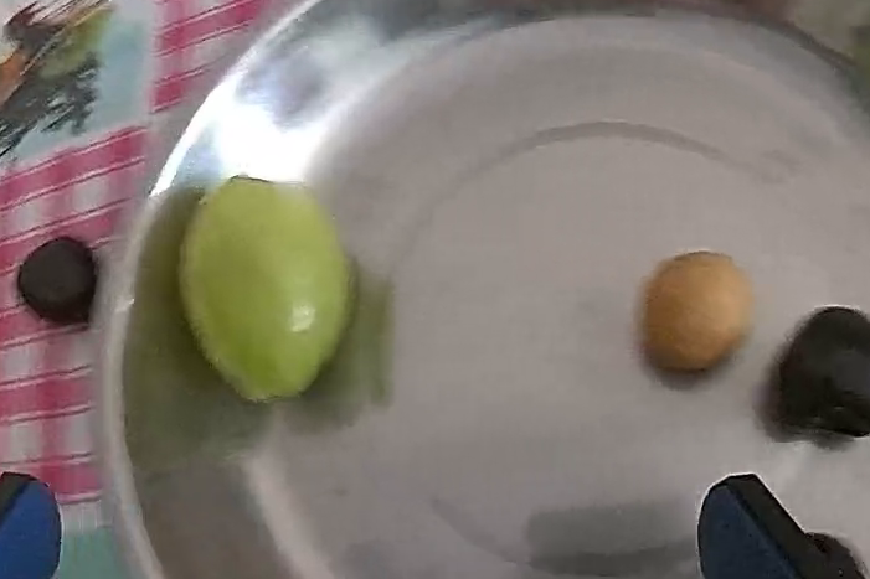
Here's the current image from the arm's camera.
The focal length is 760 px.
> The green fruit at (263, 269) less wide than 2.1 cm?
no
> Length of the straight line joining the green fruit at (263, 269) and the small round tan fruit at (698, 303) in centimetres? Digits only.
9.4
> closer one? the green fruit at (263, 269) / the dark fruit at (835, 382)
dark fruit
